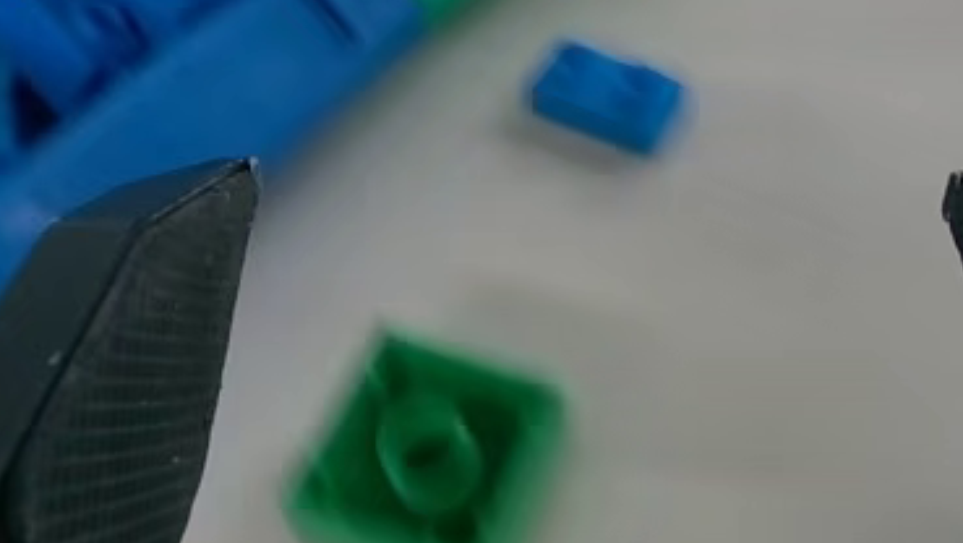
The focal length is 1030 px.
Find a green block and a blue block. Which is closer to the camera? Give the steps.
Green block: pixel (424, 484), depth ≈ 14.9 cm
Blue block: pixel (617, 100), depth ≈ 21.4 cm
Depths: 14.9 < 21.4
Answer: green block
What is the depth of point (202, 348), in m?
0.085
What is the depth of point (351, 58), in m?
0.202
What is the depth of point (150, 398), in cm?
7.3
